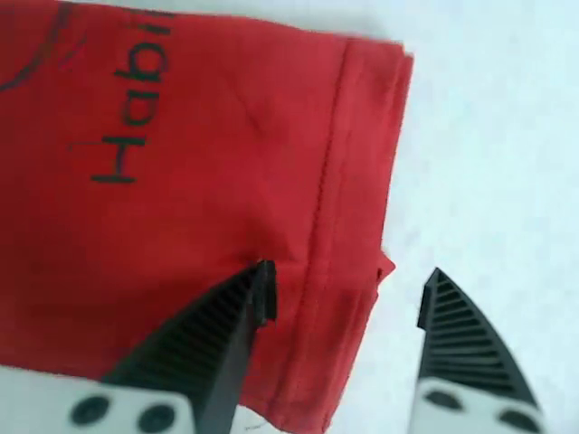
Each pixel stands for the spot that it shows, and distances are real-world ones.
distance from the point at (349, 178) to the point at (30, 32) is roughly 11.1 cm
The depth of the point at (301, 304) is 14.5 cm.
Seen from the camera, the point at (403, 417) lies at a depth of 18.5 cm.
